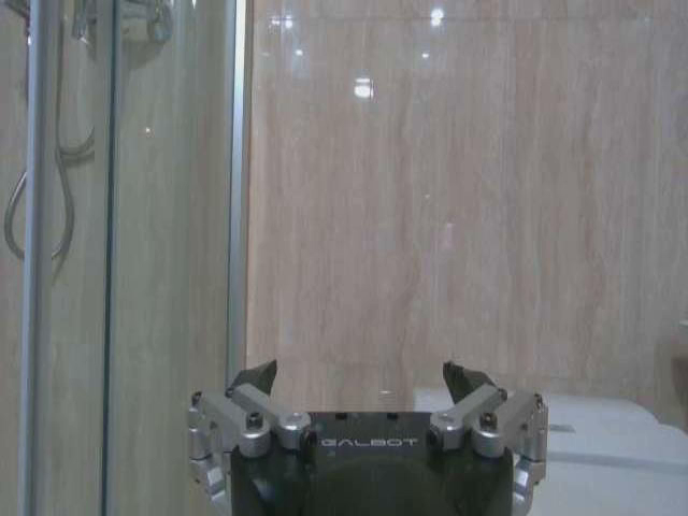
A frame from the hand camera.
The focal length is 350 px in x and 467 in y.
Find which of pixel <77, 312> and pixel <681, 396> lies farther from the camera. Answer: Pixel <681, 396>
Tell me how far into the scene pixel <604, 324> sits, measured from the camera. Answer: 706 mm
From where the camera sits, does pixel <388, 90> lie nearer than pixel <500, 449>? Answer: No
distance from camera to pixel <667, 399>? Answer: 680 mm
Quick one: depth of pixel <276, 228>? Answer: 768 mm
